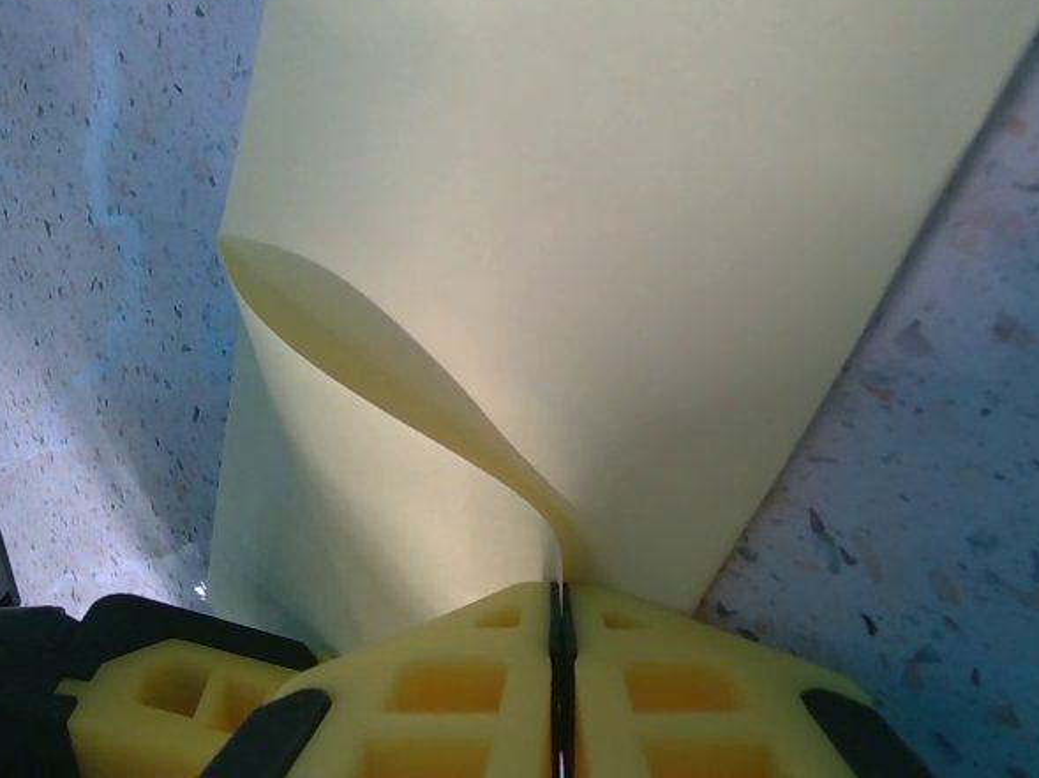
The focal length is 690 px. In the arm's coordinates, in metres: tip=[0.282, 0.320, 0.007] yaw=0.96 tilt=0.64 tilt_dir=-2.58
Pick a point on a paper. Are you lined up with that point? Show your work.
Paper: pixel (579, 196)
Where the gripper would land if lowered vertically: (568, 614)
Offset right in the image ≈ 0.003 m
Offset up in the image ≈ 0.056 m
Image right, in the arm's axes = (cos(yaw), sin(yaw)) = (cos(0.96), sin(0.96)) = (0.574, 0.819)
Image up, in the arm's axes = (-sin(yaw), cos(yaw)) = (-0.819, 0.574)
Move = offset right · image right + offset up · image up = 0.003 · (0.574, 0.819) + 0.056 · (-0.819, 0.574) = (-0.044, 0.035) m
New position = tip + move = (0.282, 0.320) + (-0.044, 0.035) = (0.238, 0.355) m
Length of the move = √((-0.044)² + 0.035²) = 0.056 m
Lined up (within 0.02 m)? 0.056 ≥ 0.02, so no
